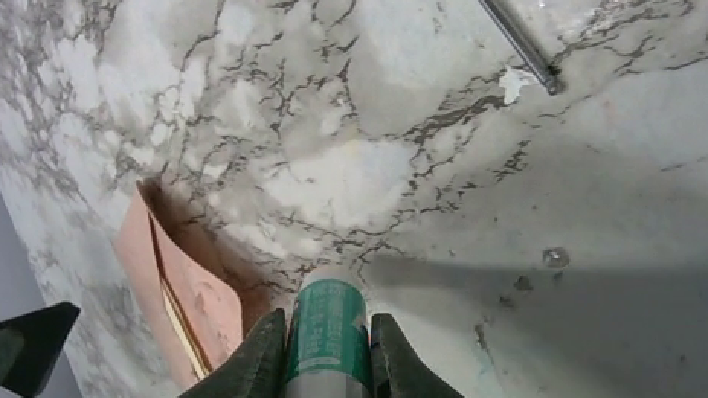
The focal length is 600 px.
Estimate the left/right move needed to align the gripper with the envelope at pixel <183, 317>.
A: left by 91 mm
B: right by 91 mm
A
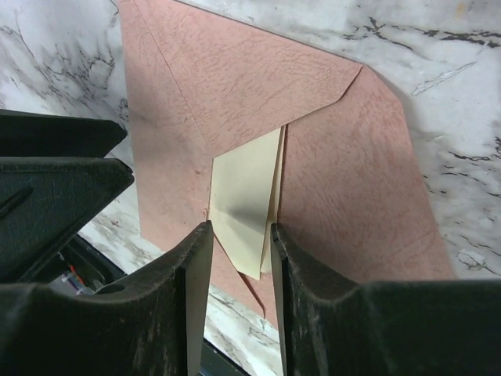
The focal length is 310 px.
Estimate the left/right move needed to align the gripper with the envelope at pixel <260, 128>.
Right by 9 mm
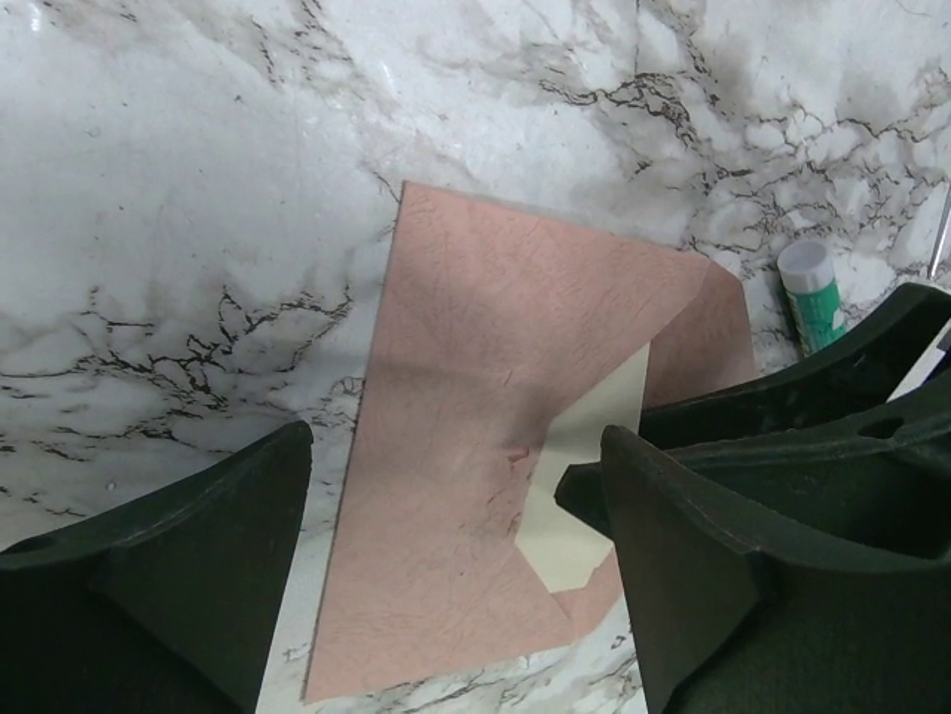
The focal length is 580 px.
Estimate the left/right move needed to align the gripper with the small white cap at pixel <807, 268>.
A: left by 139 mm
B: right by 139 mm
B
